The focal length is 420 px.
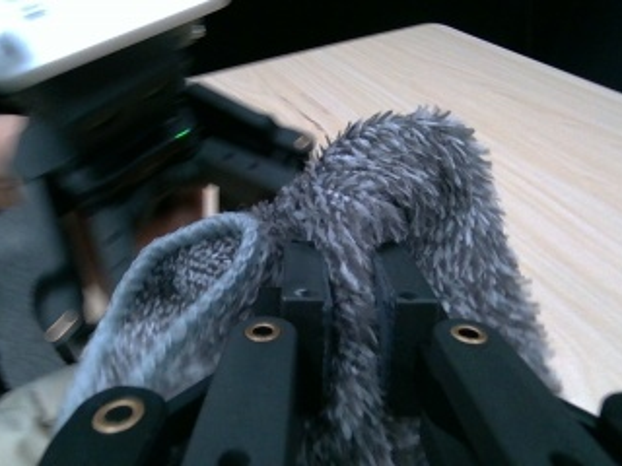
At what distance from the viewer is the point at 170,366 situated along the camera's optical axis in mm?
83

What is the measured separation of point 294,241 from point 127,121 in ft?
0.30

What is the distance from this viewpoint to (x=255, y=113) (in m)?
0.17

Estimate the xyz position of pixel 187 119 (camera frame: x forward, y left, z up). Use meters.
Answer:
(0.162, 0.048, 0.044)

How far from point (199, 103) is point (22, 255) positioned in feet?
4.37

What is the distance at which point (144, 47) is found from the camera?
0.14m

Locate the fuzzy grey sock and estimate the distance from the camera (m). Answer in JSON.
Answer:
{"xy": [413, 195], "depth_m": 0.096}

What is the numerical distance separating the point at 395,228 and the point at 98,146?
0.11m

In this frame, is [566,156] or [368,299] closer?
[368,299]

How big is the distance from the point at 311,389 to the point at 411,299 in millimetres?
24

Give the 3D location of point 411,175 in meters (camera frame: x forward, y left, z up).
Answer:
(0.096, -0.023, 0.013)

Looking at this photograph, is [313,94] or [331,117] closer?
[331,117]

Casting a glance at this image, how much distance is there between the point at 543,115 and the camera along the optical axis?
0.46 meters

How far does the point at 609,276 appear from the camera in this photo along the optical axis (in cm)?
29.4

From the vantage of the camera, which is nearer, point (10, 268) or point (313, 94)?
point (313, 94)

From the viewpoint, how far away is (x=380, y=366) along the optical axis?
0.262 ft

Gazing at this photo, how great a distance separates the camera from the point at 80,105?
12.8 cm

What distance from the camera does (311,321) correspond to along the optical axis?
0.07 meters
